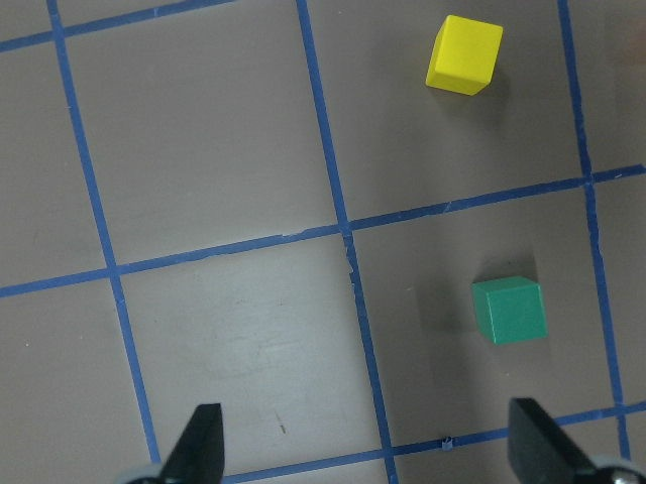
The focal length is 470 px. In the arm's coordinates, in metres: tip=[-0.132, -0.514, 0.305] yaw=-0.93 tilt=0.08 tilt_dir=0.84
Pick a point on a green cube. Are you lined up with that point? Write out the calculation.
Green cube: pixel (509, 310)
Going straight down, the gripper lands at: (345, 288)
Error right in the picture ≈ 0.147 m
Error up in the picture ≈ -0.016 m
Picture right, in the arm's axes = (cos(yaw), sin(yaw)) = (cos(-0.93), sin(-0.93)) = (0.598, -0.802)
Picture up, in the arm's axes = (-sin(yaw), cos(yaw)) = (0.802, 0.598)
Move = error right × picture right + error up × picture up = 0.147 × (0.598, -0.802) + (-0.016) × (0.802, 0.598) = (0.075, -0.127) m
Target = tip + move = (-0.132, -0.514) + (0.075, -0.127) = (-0.057, -0.641) m
Length of the move = √(0.075² + (-0.127)²) = 0.147 m
Lined up (within 0.02 m)? 0.147 ≥ 0.02, so no
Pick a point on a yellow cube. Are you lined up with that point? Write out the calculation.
Yellow cube: pixel (463, 56)
Going straight down, the gripper lands at: (345, 288)
Error right in the picture ≈ 0.104 m
Error up in the picture ≈ 0.206 m
Picture right, in the arm's axes = (cos(yaw), sin(yaw)) = (cos(-0.93), sin(-0.93)) = (0.598, -0.802)
Picture up, in the arm's axes = (-sin(yaw), cos(yaw)) = (0.802, 0.598)
Move = error right × picture right + error up × picture up = 0.104 × (0.598, -0.802) + 0.206 × (0.802, 0.598) = (0.227, 0.040) m
Target = tip + move = (-0.132, -0.514) + (0.227, 0.040) = (0.095, -0.474) m
Length of the move = √(0.227² + 0.040²) = 0.230 m
Lined up (within 0.02 m)? 0.230 ≥ 0.02, so no
